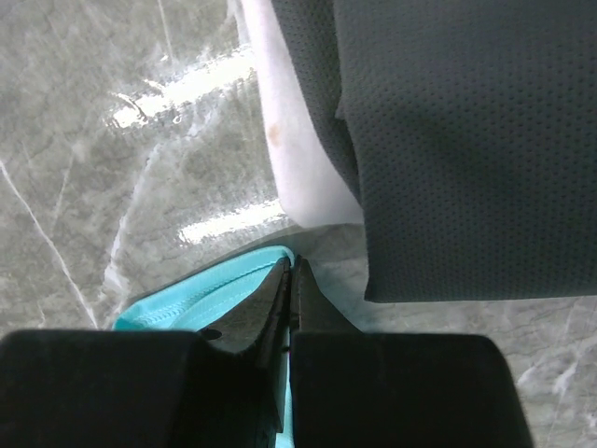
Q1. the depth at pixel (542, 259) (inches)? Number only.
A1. 3.1

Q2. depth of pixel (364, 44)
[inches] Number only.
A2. 2.9

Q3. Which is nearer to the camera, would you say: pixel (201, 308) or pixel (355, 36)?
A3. pixel (355, 36)

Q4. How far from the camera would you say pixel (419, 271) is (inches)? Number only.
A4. 3.5

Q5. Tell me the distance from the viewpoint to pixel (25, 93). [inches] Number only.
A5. 5.4

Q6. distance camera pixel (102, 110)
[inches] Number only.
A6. 5.4

